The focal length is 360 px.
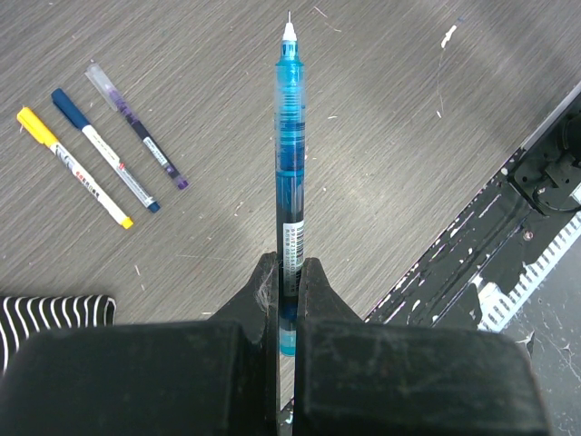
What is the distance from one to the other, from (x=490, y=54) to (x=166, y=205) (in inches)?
15.78

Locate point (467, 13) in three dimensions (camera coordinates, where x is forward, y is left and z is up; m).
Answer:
(0.406, -0.205, 0.238)

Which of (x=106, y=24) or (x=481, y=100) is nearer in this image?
(x=106, y=24)

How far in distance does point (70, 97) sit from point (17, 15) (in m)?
0.09

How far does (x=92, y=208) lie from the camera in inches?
13.08

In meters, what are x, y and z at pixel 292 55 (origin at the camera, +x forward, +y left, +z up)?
(0.102, -0.001, 0.047)

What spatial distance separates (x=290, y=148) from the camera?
111mm

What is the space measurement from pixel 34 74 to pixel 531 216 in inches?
21.32

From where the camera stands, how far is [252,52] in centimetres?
36.2

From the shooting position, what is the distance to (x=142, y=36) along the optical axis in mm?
344

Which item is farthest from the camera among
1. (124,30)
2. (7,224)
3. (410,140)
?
(410,140)

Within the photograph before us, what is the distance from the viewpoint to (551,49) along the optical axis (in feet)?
1.39

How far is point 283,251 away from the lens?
12.4 centimetres

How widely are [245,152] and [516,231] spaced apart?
32.1 cm

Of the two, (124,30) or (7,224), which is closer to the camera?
(7,224)

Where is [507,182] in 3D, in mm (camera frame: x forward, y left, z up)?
(409, -251, 44)

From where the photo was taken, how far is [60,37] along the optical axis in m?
0.33

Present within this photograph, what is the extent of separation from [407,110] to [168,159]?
258 mm

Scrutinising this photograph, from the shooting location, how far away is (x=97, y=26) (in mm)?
337

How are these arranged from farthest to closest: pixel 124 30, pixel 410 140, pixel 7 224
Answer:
pixel 410 140 → pixel 124 30 → pixel 7 224

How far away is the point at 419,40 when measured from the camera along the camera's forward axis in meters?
0.40

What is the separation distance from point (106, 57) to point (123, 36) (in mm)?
27

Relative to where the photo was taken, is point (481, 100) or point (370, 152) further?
point (481, 100)
